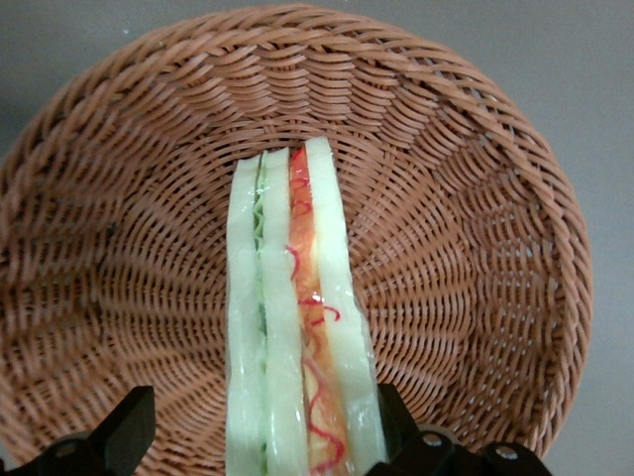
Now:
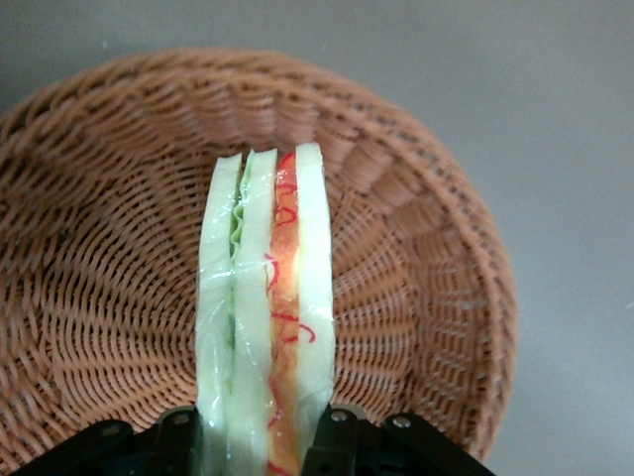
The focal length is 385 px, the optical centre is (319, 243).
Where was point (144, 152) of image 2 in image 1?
[179, 134]
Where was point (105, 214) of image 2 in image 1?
[148, 203]
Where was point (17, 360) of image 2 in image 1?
[84, 356]
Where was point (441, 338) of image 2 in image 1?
[504, 292]
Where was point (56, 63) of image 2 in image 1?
[83, 59]
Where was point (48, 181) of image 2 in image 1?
[91, 175]
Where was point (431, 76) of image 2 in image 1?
[463, 16]
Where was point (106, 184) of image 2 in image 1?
[145, 173]
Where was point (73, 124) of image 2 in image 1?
[109, 110]
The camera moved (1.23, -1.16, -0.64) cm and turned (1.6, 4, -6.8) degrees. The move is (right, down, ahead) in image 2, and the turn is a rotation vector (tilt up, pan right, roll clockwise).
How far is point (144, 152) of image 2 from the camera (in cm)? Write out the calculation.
Same point in image 1: (179, 134)
Lens distortion: small
Corrected for the turn = (179, 134) rotated by (-1.6, -4, 6.8) degrees = (163, 125)
Parallax in y = 125 - 152 = -27 px
Pixels from centre = 125 - 243 = -118 px
Depth = (focal length * move down - pixels from centre * move ahead) / parallax = (385 * (-1.16) - (-118) * (-0.64)) / (-27) = (-446.6 - 75.52) / (-27) = -522.12 / (-27) = 19.3 cm
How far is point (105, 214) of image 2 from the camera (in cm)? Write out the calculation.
Same point in image 1: (148, 203)
Lens distortion: small
Corrected for the turn = (148, 203) rotated by (-1.6, -4, 6.8) degrees = (121, 190)
Parallax in y = 190 - 214 = -24 px
Pixels from centre = 190 - 243 = -53 px
Depth = (focal length * move down - pixels from centre * move ahead) / parallax = (385 * (-1.16) - (-53) * (-0.64)) / (-24) = (-446.6 - 33.92) / (-24) = -480.52 / (-24) = 20.0 cm
